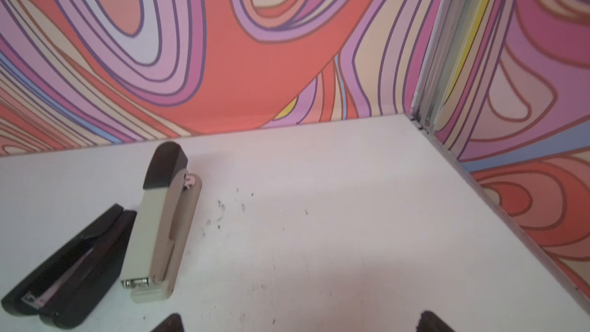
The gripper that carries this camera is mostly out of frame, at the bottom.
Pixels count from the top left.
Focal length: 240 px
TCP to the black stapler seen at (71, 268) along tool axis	9.7 centimeters
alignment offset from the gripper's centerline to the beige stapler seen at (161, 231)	left 13.2 centimeters; down 4.4 centimeters
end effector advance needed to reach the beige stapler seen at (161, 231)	11.8 centimeters
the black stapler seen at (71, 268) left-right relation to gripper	left
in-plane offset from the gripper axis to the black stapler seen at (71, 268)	left 20.6 centimeters; down 6.6 centimeters
